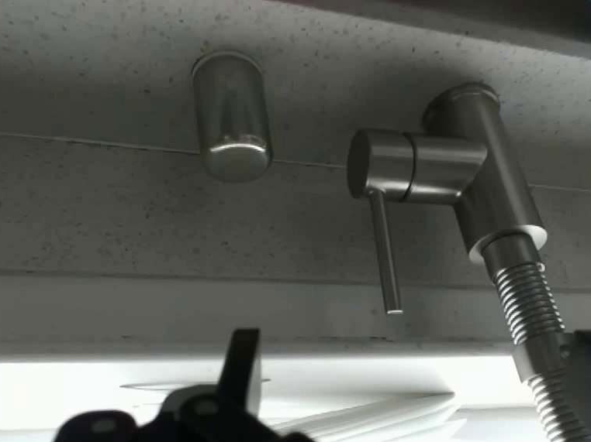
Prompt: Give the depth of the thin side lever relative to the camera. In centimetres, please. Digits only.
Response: 33.5

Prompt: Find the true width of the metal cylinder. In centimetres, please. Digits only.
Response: 4.2

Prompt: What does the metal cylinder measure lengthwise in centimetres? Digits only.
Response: 8.0

